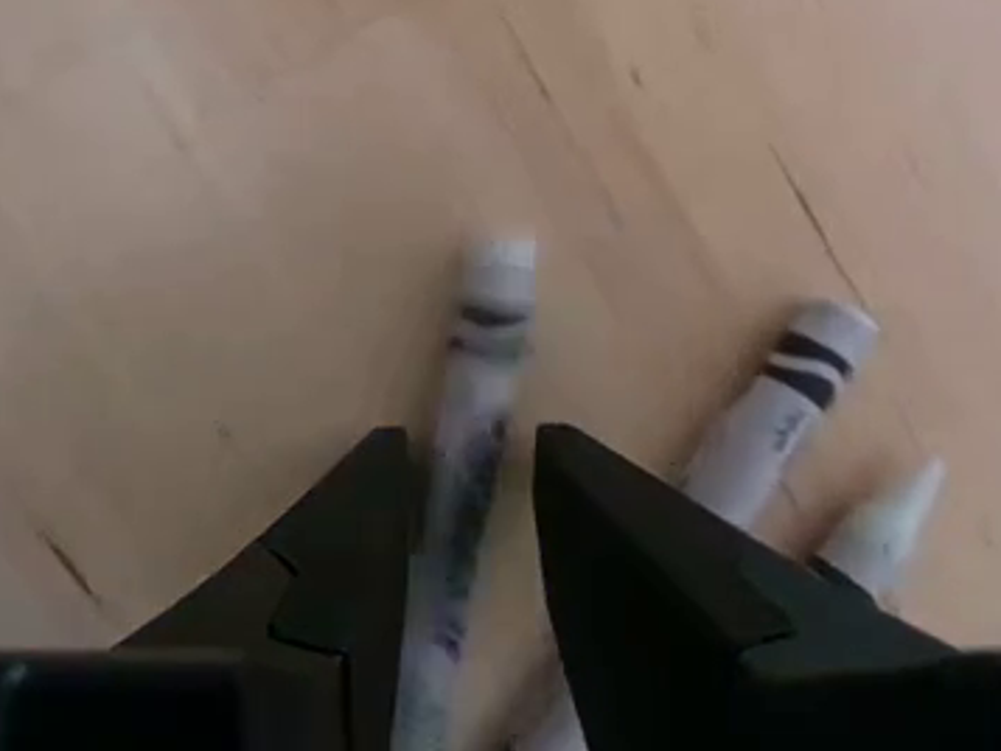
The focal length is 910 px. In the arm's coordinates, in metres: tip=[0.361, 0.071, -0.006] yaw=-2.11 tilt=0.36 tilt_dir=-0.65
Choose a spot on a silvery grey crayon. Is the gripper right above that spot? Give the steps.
Silvery grey crayon: pixel (486, 326)
Going straight down, the gripper lands at: (484, 455)
Offset right in the picture ≈ 0.000 m
Offset up in the picture ≈ 0.015 m
Picture right, in the arm's axes = (cos(yaw), sin(yaw)) = (cos(-2.11), sin(-2.11)) = (-0.513, -0.858)
Picture up, in the arm's axes = (-sin(yaw), cos(yaw)) = (0.858, -0.513)
Move = offset right × picture right + offset up × picture up = 0.000 × (-0.513, -0.858) + 0.015 × (0.858, -0.513) = (0.013, -0.008) m
New position = tip + move = (0.361, 0.071) + (0.013, -0.008) = (0.374, 0.063) m
Distance to move = √(0.013² + (-0.008)²) = 0.015 m
Lined up (within 0.02 m)? 0.015 < 0.02, so yes
